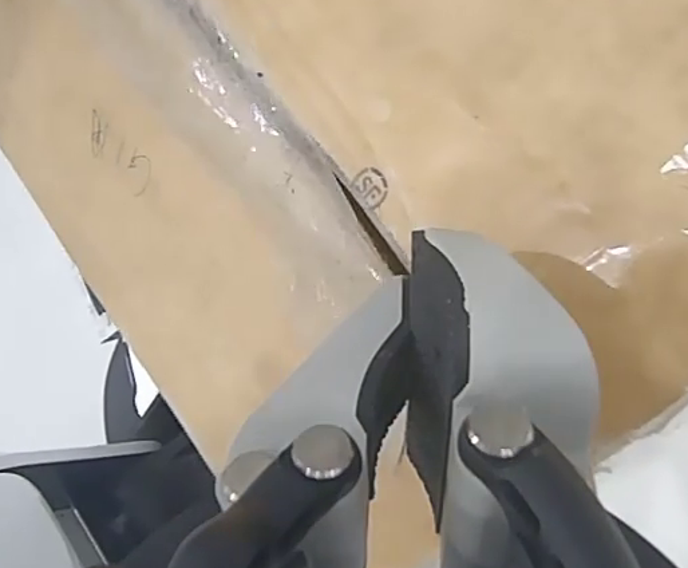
In the actual world, pixel (328, 212) is how far from pixel (552, 98)? Use a full sentence. Answer: Pixel (328, 212) and pixel (552, 98) sit about 2.5in from each other.
What distance is pixel (355, 56) from the camera at? Use a full sentence. Answer: Pixel (355, 56) appears at a camera distance of 5.6in.
how far apart pixel (529, 331) and pixel (498, 272)
Use a full sentence. Answer: distance from pixel (529, 331) to pixel (498, 272) is roughly 0.6in
Which is farther away in this picture, pixel (328, 212) or pixel (552, 98)? Use a full sentence. Answer: Of pixel (328, 212) and pixel (552, 98), the one farther from the camera is pixel (328, 212).
Depth-wise, which is further back, pixel (529, 331) or pixel (186, 197)? Use a full sentence. Answer: Comparing how far pixel (529, 331) and pixel (186, 197) are from the camera, the farther is pixel (186, 197).
Can you tell if pixel (683, 436) is closer to the camera than pixel (498, 272)? Answer: Nope.
